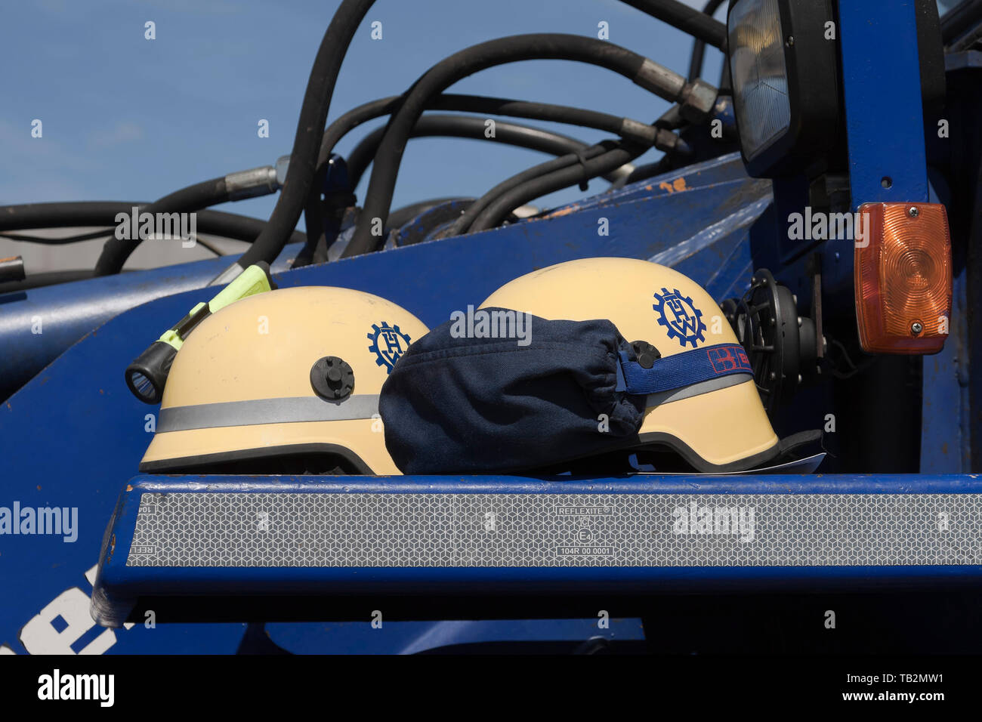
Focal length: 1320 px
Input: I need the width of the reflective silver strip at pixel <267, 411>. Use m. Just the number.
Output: 0.018
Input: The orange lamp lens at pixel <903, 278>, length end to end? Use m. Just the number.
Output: 0.117
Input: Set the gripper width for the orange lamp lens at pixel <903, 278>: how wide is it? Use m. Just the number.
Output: 0.074
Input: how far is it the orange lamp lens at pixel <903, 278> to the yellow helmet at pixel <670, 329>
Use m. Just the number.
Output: 0.185
